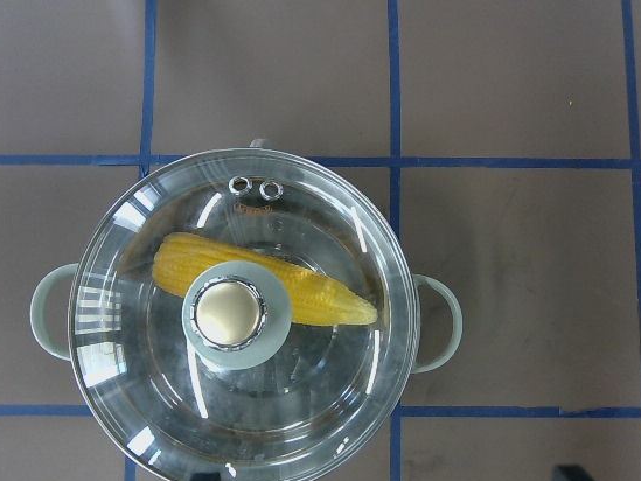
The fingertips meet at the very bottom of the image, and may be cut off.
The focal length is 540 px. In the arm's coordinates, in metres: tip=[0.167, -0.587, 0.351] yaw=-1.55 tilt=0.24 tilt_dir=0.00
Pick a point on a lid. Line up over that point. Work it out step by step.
Lid: pixel (228, 312)
Where the gripper would land: (360, 408)
Offset right in the picture ~ -0.079 m
Offset up in the picture ~ 0.064 m
Picture right, in the arm's axes = (cos(yaw), sin(yaw)) = (cos(-1.55), sin(-1.55)) = (0.021, -1.000)
Picture up, in the arm's axes = (-sin(yaw), cos(yaw)) = (1.000, 0.021)
Move = offset right * picture right + offset up * picture up = -0.079 * (0.021, -1.000) + 0.064 * (1.000, 0.021) = (0.062, 0.080) m
New position = tip + move = (0.167, -0.587) + (0.062, 0.080) = (0.229, -0.507) m
Distance to move = sqrt(0.062**2 + 0.080**2) = 0.101 m
Lined up before moving (within 0.02 m)? 0.101 >= 0.02, so no
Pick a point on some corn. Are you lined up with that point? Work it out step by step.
Corn: pixel (304, 293)
Where the gripper would land: (360, 408)
Offset right in the picture ~ -0.041 m
Offset up in the picture ~ 0.086 m
Picture right, in the arm's axes = (cos(yaw), sin(yaw)) = (cos(-1.55), sin(-1.55)) = (0.021, -1.000)
Picture up, in the arm's axes = (-sin(yaw), cos(yaw)) = (1.000, 0.021)
Move = offset right * picture right + offset up * picture up = -0.041 * (0.021, -1.000) + 0.086 * (1.000, 0.021) = (0.085, 0.043) m
New position = tip + move = (0.167, -0.587) + (0.085, 0.043) = (0.252, -0.544) m
Distance to move = sqrt(0.085**2 + 0.043**2) = 0.095 m
Lined up (within 0.02 m)? 0.095 >= 0.02, so no
